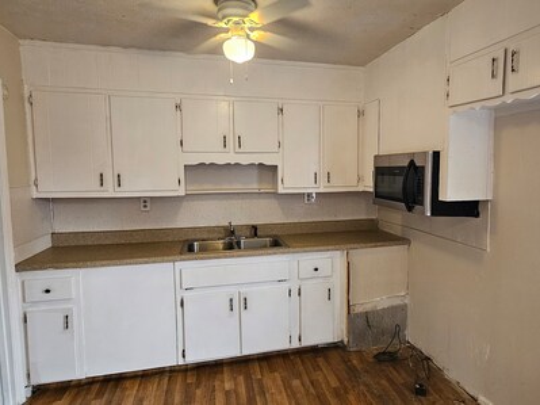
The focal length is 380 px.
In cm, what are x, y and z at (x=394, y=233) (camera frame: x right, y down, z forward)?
(107, 27, 318)

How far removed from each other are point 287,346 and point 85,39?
8.24 ft

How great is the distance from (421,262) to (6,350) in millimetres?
2733

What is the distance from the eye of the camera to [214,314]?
2.70 m

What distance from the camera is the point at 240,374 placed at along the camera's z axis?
2.66m

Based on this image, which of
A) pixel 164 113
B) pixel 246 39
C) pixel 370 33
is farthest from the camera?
pixel 164 113

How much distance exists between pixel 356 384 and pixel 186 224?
5.81ft

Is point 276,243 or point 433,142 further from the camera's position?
point 276,243

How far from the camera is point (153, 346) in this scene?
2.64 meters

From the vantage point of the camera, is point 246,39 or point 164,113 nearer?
point 246,39

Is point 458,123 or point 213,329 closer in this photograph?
point 458,123

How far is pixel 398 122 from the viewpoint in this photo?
8.53 ft

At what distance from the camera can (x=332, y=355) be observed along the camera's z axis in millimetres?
2845

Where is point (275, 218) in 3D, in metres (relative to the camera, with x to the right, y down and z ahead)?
(0.06, 0.14, 3.36)

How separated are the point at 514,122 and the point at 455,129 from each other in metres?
0.28

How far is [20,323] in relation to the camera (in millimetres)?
2483

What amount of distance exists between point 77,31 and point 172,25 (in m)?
0.63

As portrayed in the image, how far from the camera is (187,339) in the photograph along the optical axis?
267 centimetres

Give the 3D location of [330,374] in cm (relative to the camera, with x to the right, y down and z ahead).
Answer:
(42, 118, 259)

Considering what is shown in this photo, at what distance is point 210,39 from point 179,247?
1479 millimetres

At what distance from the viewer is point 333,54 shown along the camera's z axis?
282 centimetres

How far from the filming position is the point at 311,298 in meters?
2.84

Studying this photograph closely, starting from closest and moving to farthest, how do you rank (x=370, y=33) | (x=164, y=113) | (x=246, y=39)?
1. (x=246, y=39)
2. (x=370, y=33)
3. (x=164, y=113)
